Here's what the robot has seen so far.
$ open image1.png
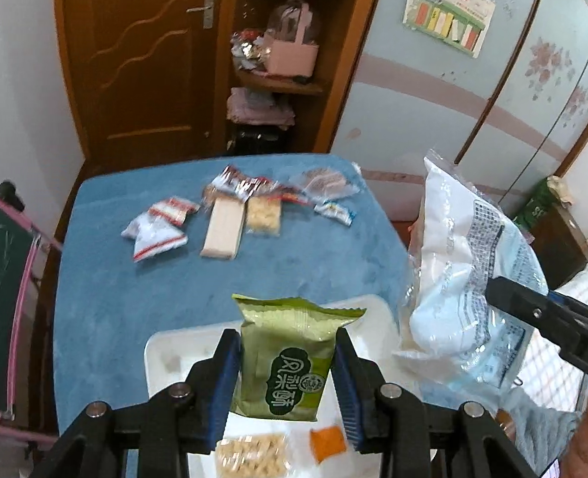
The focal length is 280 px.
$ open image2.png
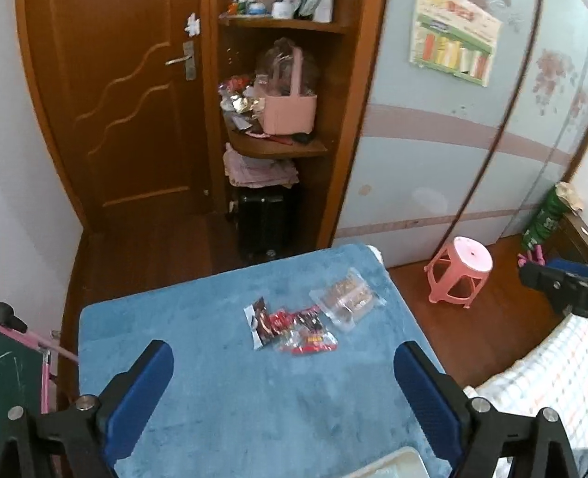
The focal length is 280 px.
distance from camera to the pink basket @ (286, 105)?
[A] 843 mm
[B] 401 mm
A
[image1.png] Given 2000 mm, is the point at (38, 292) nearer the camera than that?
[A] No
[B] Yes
B
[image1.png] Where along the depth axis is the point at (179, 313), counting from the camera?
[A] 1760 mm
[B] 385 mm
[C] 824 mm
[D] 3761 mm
B
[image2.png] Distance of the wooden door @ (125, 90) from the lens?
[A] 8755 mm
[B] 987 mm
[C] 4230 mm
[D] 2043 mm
B
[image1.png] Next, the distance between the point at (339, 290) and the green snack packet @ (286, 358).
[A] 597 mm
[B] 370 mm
B
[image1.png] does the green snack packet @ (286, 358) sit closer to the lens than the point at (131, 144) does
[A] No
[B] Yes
B
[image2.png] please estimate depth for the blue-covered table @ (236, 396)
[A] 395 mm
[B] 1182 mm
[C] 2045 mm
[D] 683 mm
A
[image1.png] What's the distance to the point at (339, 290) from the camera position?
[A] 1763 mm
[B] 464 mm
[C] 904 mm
B
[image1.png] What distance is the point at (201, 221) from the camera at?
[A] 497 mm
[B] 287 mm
A
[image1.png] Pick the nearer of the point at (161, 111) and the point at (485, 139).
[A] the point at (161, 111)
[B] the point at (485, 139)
B
